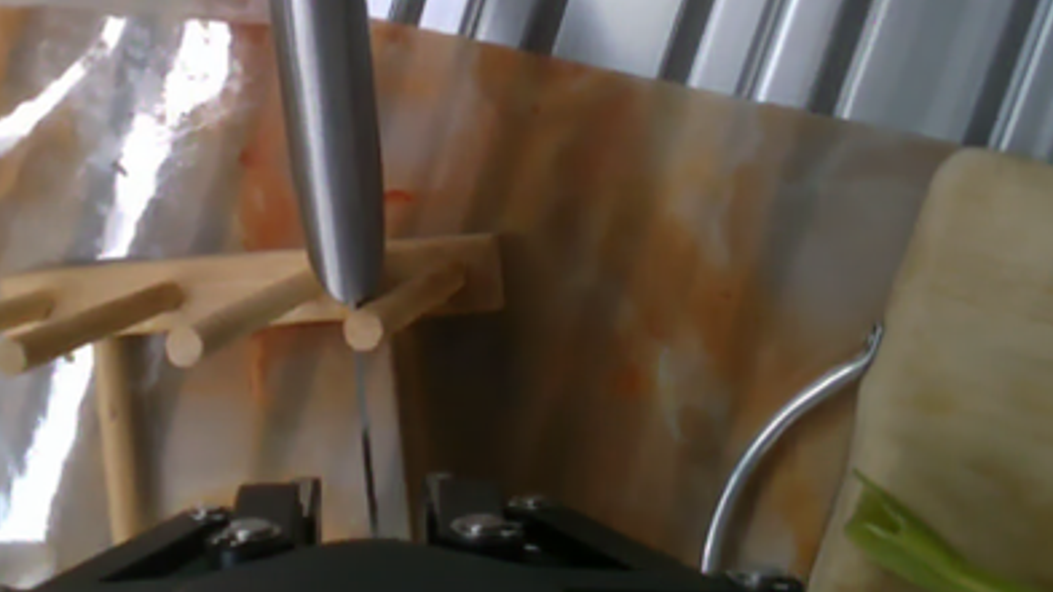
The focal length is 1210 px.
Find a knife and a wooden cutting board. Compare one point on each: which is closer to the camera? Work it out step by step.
Knife: at (317, 4), depth ≈ 26.1 cm
Wooden cutting board: at (1051, 387), depth ≈ 30.1 cm
Compare the depths: 26.1 < 30.1
Closer: knife
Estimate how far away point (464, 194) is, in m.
0.354
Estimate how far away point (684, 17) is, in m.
0.338
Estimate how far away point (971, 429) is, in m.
0.306
